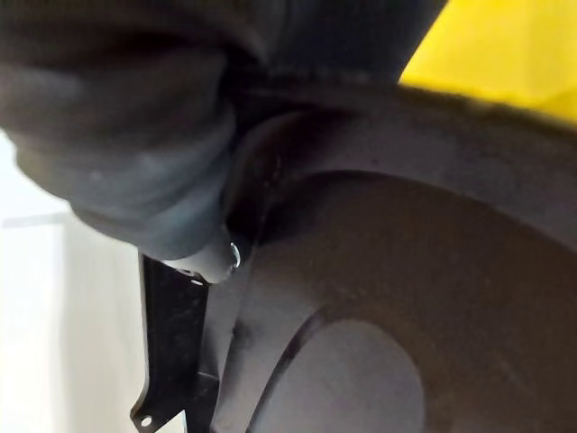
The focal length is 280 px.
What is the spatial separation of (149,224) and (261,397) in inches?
4.29

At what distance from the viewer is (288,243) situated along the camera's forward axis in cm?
11.0

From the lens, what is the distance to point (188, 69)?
0.052 m

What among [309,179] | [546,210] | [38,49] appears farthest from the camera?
[309,179]

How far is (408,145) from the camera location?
78mm

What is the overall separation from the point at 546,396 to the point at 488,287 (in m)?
0.034

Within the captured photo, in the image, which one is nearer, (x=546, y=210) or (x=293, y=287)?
(x=546, y=210)

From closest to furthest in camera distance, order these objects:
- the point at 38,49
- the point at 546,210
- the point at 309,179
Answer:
the point at 38,49
the point at 546,210
the point at 309,179

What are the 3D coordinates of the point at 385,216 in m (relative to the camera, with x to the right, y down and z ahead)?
(0.035, -0.005, 0.090)

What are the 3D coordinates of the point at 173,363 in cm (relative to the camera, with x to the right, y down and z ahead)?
(-5.3, 6.9, 14.8)

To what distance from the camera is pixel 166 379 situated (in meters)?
0.150

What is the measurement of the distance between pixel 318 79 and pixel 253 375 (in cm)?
12.8

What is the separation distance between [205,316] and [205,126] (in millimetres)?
110

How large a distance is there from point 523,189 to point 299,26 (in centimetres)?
6.6

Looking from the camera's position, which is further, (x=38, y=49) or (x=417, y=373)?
(x=417, y=373)

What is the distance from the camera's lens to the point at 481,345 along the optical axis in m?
0.085

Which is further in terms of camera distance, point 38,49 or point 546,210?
point 546,210

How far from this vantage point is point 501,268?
0.077 meters

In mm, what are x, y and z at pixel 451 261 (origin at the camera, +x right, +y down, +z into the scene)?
(52, 9, 84)

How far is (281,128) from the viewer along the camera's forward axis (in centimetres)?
8.4

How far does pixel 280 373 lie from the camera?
12.7 centimetres

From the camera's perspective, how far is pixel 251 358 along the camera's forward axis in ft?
0.444

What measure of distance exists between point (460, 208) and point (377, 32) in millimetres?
52
